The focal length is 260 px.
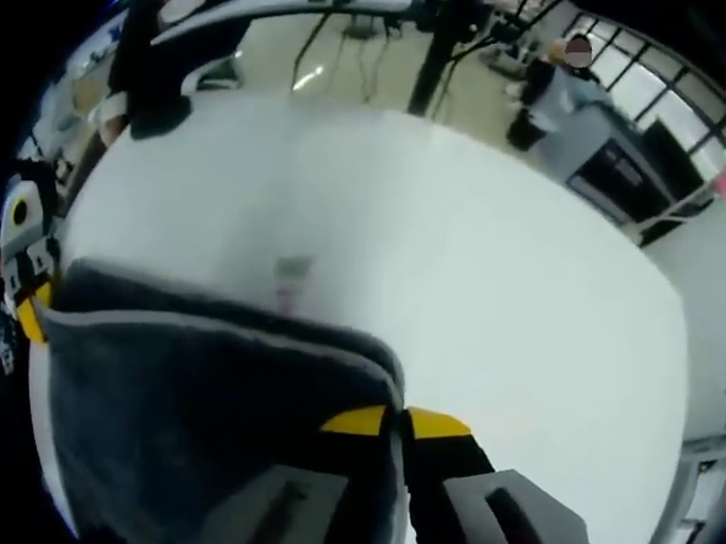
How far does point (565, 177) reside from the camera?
4.178 ft

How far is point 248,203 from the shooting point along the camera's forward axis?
17.5cm

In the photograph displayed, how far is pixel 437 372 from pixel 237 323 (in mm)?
124

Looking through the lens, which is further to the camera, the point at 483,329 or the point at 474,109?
the point at 474,109

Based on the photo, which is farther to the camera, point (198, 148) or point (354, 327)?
point (198, 148)

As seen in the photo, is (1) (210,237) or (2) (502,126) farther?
(2) (502,126)

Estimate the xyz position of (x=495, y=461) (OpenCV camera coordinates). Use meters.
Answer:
(0.089, 0.131, 0.125)

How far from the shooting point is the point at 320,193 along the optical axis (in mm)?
185

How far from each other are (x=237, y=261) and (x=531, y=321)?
0.22 m

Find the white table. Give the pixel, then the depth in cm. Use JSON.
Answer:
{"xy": [495, 267], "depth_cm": 18.2}

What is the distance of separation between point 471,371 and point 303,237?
0.14 metres

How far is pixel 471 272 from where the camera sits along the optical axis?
177mm

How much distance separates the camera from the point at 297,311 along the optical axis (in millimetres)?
150

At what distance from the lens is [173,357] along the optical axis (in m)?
0.12

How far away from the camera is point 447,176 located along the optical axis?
0.21 metres

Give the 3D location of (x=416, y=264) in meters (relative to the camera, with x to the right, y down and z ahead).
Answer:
(0.036, -0.006, 0.173)

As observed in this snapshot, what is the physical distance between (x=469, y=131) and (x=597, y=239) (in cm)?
159.6

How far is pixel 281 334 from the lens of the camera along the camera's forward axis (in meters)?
0.14
